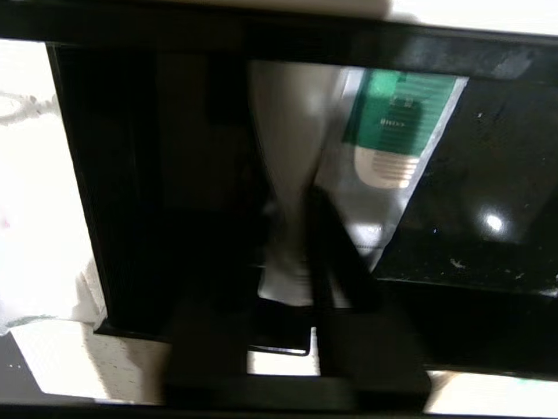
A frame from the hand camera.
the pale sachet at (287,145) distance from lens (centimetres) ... 12.4
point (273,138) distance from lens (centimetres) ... 12.4
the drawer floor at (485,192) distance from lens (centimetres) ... 15.7
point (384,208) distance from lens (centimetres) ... 15.3
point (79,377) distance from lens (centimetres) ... 25.7
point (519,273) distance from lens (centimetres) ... 17.9
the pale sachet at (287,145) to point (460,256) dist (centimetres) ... 10.2
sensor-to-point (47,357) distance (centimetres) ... 24.4
